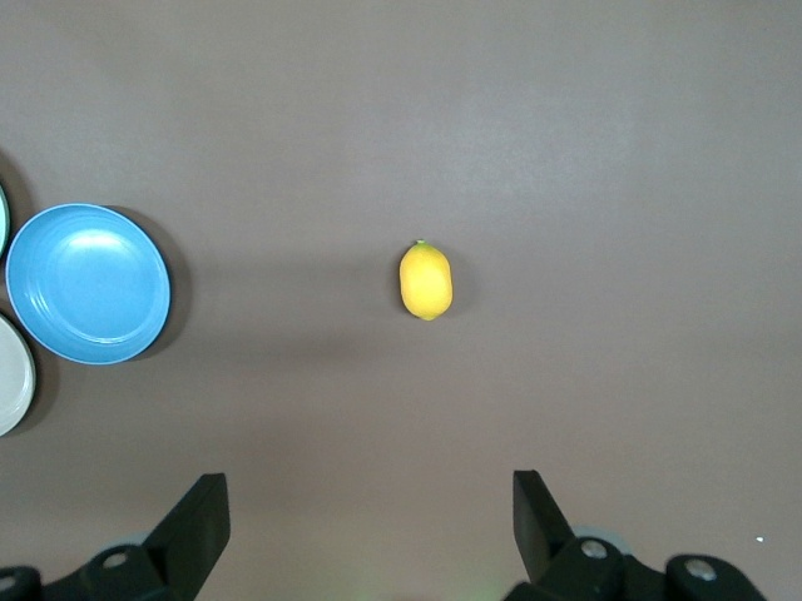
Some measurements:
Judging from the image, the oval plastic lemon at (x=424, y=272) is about 0.087 m long.
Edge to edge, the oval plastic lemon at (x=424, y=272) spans 0.057 m.
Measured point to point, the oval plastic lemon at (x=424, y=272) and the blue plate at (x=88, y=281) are 0.422 m apart.
